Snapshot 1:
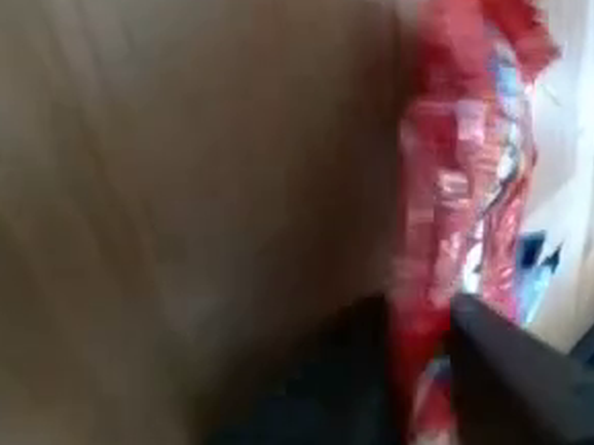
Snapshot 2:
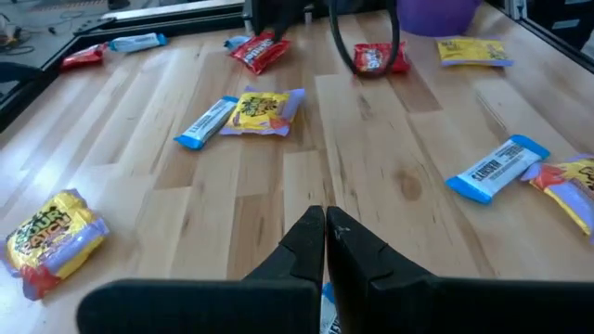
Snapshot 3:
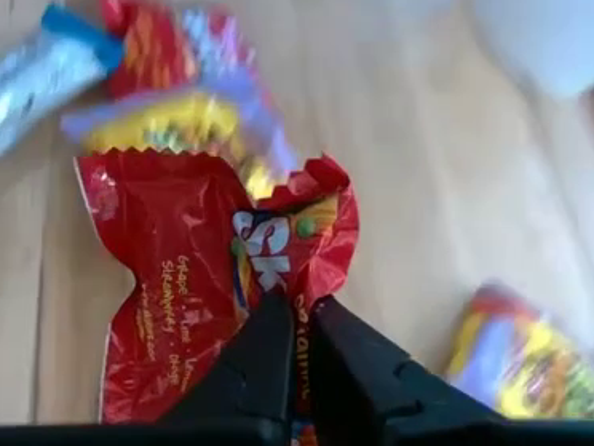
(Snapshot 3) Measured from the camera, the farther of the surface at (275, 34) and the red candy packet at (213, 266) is the surface at (275, 34).
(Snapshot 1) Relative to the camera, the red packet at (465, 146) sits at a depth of 93 mm.
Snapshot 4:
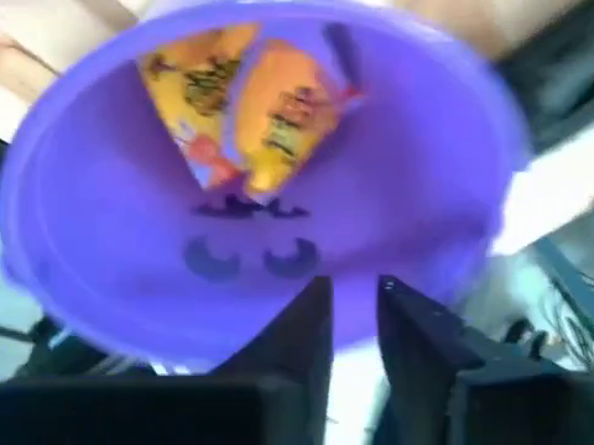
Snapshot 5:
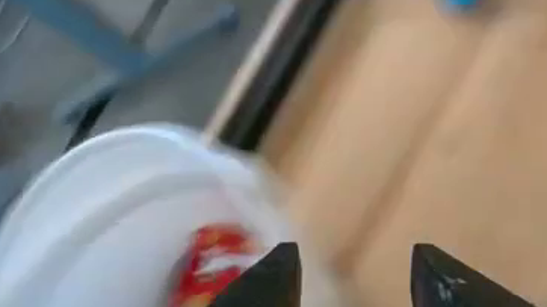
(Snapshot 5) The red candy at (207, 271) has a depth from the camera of 261 mm.
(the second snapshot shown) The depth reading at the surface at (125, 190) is 290 mm.
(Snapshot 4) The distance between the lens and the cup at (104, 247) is 141 mm.
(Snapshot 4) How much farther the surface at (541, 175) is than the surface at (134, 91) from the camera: 138 mm.
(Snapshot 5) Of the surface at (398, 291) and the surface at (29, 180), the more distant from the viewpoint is the surface at (29, 180).
